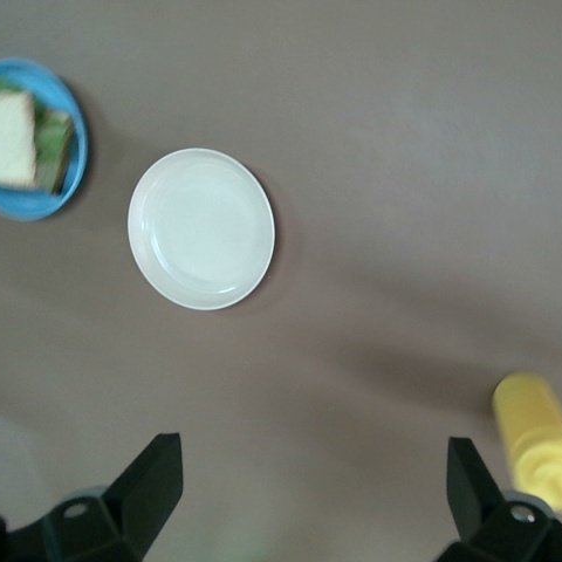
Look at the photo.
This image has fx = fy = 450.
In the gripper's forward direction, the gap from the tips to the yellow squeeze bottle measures 12.5 cm.
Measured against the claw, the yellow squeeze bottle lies right.
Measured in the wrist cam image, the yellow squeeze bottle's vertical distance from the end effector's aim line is 7.8 cm down.
